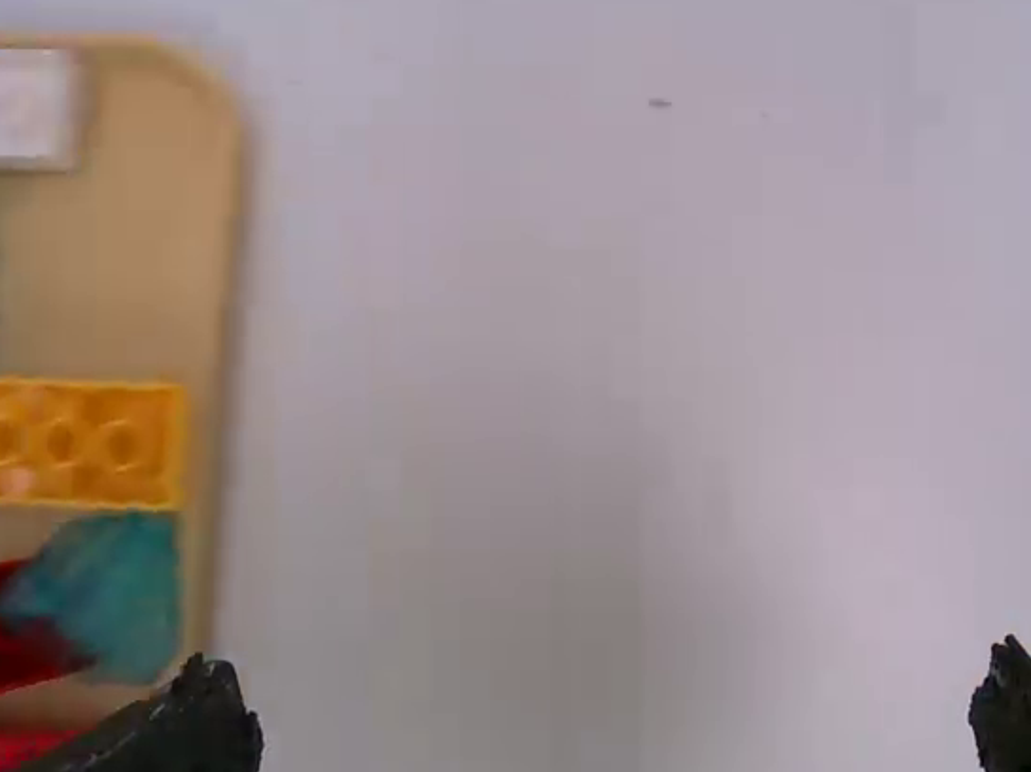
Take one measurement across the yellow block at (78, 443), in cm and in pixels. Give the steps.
Physical span ≈ 3.1 cm
Opposite edges: (76, 505), (81, 383)
Apparent span = √((81 - 76)² + (505 - 383)²) = 122 px
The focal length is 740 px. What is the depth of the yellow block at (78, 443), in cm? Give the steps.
Depth = focal length × physical span / apparent span = 740 × 3.1 / 122 = 18.8 cm
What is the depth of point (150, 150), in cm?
21.4
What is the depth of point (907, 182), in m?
0.20
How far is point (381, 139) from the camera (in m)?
0.21
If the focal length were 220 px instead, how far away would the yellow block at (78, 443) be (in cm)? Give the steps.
Depth = focal length × physical span / apparent span = 220 × 3.1 / 122 = 5.6 cm
